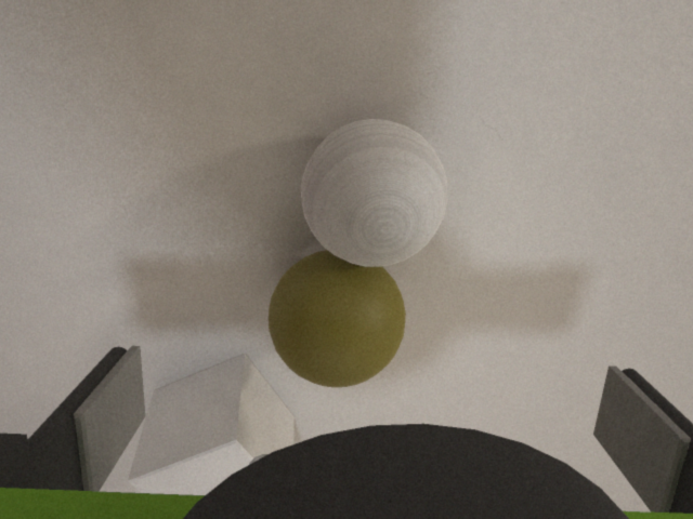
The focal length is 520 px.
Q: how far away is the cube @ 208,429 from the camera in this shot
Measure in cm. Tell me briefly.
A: Approximately 17.0 cm.
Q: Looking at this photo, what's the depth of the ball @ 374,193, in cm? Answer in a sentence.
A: The ball @ 374,193 sits about 12.2 cm away.
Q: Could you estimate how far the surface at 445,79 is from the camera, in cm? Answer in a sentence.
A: Its depth is about 14.7 cm.
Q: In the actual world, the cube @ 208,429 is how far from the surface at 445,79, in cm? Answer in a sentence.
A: The distance is about 13.2 cm.
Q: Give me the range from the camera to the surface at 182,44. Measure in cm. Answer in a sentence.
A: It's 13.5 cm away.
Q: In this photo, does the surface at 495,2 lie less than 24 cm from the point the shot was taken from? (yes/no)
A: yes
